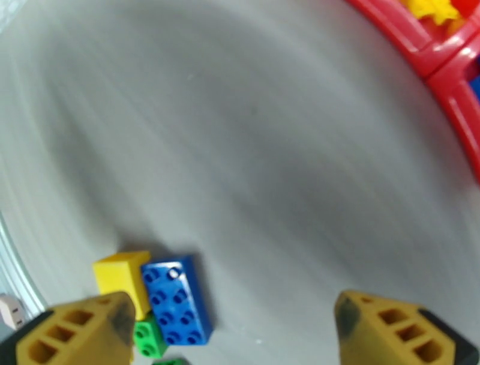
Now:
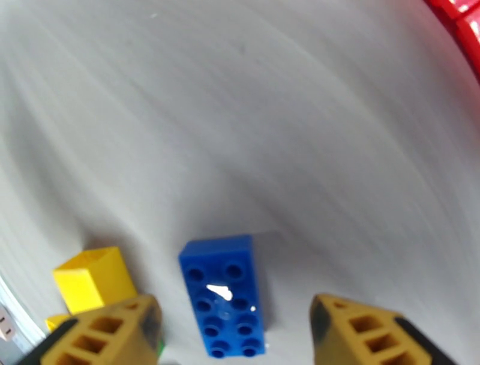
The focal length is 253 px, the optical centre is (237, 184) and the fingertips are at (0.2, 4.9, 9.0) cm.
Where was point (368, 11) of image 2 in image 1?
[354, 79]
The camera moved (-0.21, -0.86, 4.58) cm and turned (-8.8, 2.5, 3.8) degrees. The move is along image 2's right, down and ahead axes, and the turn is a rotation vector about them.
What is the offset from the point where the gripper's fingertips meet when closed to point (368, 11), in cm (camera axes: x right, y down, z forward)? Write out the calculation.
Match in image 1: (354, 79)
Lens distortion: too large to triangulate
Estimated depth ~ 9.5 cm
Right of the camera ~ 7.1 cm
Down from the camera ~ -9.4 cm
Offset = (right, down, depth) - fingertips = (7.1, -9.4, 9.5) - (0.2, 4.9, 9.0) = (6.9, -14.3, 0.5) cm
Between the fingers? no
